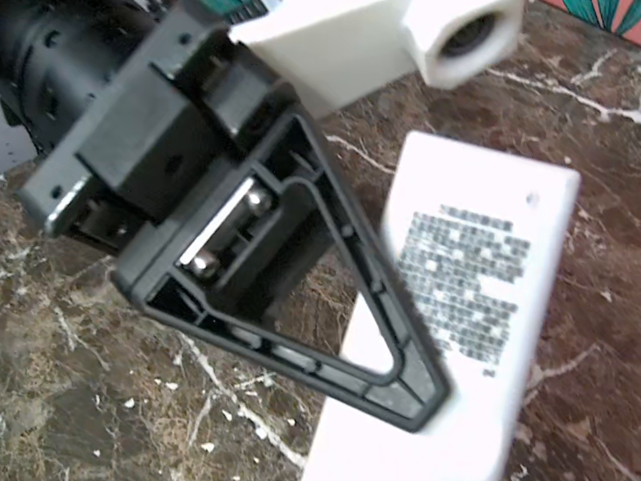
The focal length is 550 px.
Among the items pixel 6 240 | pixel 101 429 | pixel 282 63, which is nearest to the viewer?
pixel 282 63

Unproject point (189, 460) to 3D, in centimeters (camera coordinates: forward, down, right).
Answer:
(35.2, 13.5, -8.6)

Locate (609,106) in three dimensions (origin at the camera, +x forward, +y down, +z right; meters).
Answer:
(0.518, -0.113, 0.267)

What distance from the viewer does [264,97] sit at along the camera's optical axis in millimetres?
136

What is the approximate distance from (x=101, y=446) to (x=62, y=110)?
0.27 meters

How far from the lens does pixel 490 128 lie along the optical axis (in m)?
0.52

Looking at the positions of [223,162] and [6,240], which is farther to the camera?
[6,240]

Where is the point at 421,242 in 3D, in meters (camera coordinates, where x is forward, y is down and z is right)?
(0.149, 0.001, 0.027)

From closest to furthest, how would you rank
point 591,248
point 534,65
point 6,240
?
point 591,248, point 6,240, point 534,65

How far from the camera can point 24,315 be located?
17.60 inches

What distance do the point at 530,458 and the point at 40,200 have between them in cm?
30.5

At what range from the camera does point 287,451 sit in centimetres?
34.7

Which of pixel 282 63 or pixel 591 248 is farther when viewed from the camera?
pixel 591 248

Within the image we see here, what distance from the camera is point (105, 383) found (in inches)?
15.62

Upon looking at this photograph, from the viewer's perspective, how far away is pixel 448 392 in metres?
0.14

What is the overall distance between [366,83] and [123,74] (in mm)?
81

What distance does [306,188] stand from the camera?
5.67 inches

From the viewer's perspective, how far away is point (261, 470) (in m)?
0.34

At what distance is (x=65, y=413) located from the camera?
1.263 ft

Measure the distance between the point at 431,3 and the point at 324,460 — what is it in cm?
12.1

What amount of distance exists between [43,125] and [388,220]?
114 mm

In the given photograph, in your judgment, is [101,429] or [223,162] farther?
[101,429]

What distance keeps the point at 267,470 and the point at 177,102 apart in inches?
10.62
